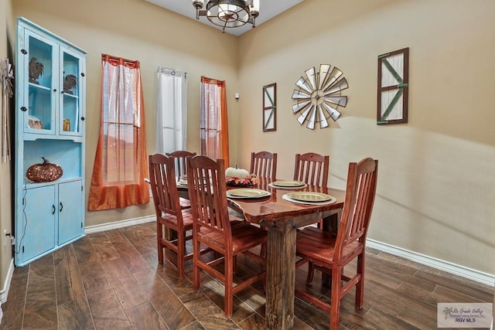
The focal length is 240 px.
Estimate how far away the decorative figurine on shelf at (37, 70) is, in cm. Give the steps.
Edges: (35, 57), (35, 84)
Actual span ~ 27.2 cm
Span in the image = 84 - 57 = 27 px
Depth = focal length * actual span / span in the image = 240 * 27.2 / 27 = 241.8 cm
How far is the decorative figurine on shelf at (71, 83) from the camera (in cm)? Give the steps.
Edges: (70, 74), (70, 94)
Actual span ~ 23.6 cm
Span in the image = 94 - 74 = 20 px
Depth = focal length * actual span / span in the image = 240 * 23.6 / 20 = 283.2 cm
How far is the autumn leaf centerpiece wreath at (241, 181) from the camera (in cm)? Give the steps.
Edges: (226, 183), (258, 179)
Actual span ~ 29.8 cm
Span in the image = sqrt((258 - 226)**2 + (183 - 179)**2) = 32 px
Depth = focal length * actual span / span in the image = 240 * 29.8 / 32 = 223.5 cm
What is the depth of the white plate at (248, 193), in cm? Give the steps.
Edges: (226, 193), (270, 193)
Actual span ~ 33.3 cm
Span in the image = 270 - 226 = 44 px
Depth = focal length * actual span / span in the image = 240 * 33.3 / 44 = 181.6 cm
